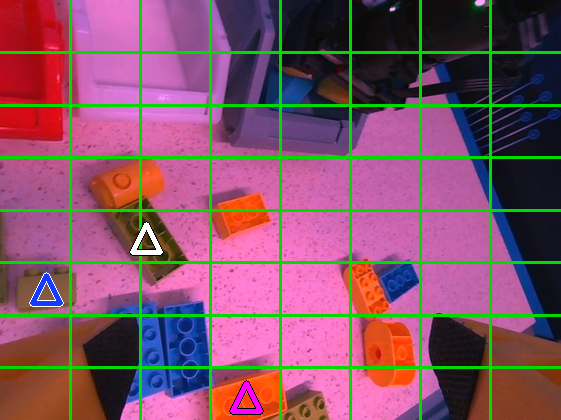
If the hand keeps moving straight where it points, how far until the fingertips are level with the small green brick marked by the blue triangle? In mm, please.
97 mm
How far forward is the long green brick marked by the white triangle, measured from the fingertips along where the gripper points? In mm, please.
161 mm
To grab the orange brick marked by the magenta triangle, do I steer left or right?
Left
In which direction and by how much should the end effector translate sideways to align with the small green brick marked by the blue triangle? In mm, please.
Left 151 mm
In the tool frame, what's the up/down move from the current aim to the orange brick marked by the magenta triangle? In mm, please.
Down 184 mm
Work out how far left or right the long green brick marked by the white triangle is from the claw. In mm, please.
Left 110 mm
